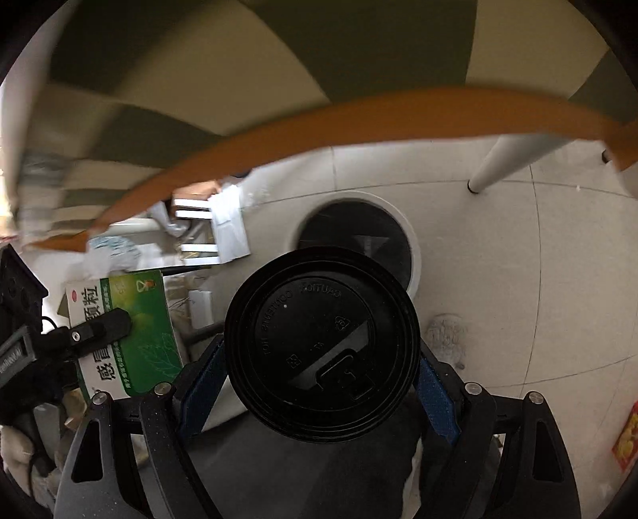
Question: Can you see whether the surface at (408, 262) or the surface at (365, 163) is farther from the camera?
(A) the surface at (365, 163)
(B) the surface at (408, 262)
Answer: A

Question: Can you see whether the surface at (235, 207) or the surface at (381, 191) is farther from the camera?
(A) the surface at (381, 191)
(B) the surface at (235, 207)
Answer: B

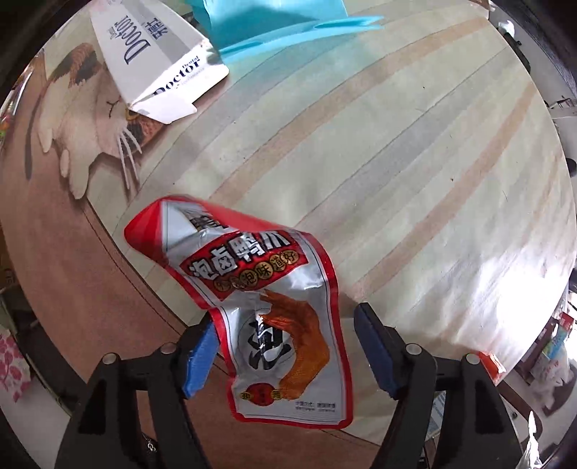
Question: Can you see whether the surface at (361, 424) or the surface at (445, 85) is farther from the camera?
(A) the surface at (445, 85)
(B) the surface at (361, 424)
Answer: B

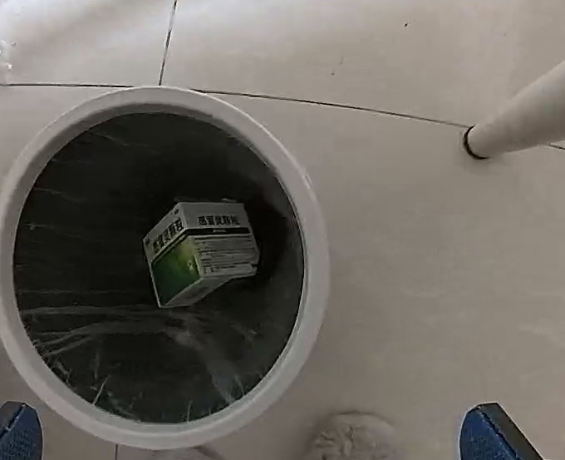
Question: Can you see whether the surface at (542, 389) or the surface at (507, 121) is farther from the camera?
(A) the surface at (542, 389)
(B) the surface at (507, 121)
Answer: A

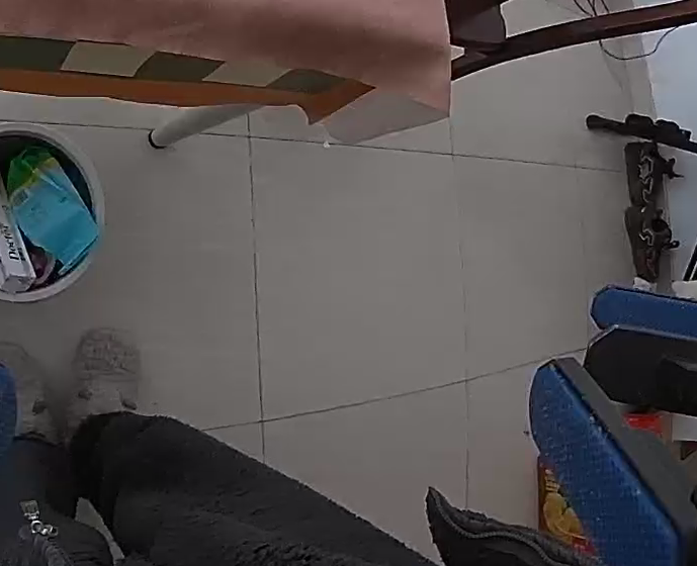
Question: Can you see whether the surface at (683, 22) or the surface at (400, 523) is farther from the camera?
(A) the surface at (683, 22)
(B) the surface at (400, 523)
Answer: B

